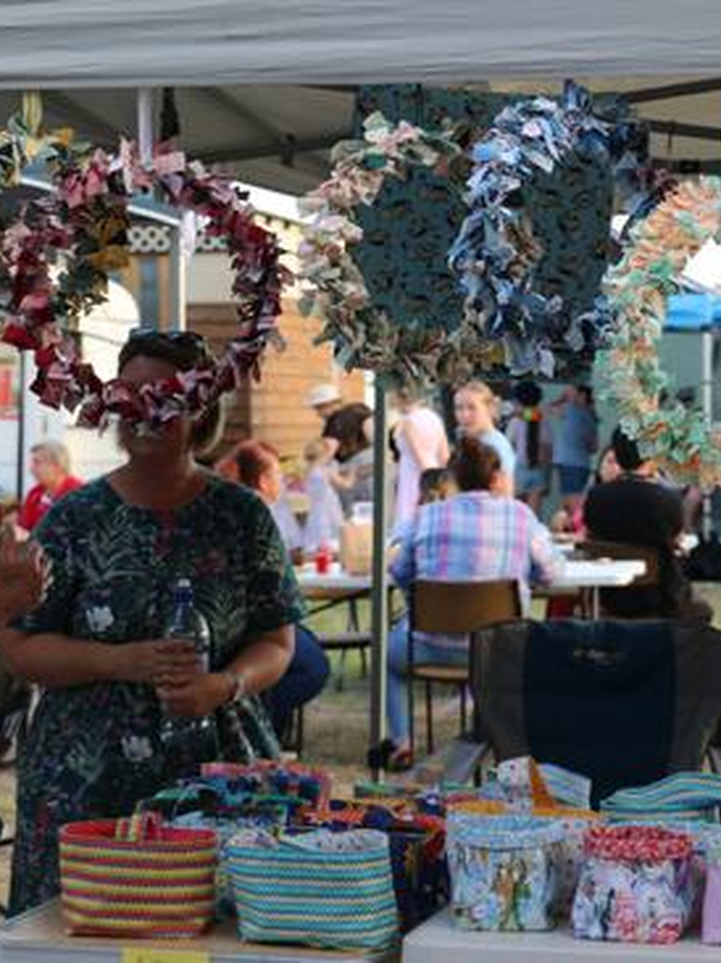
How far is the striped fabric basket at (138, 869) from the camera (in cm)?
309.4
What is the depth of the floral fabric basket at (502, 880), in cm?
300.8
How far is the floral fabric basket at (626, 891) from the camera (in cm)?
294.5
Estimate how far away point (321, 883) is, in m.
3.021
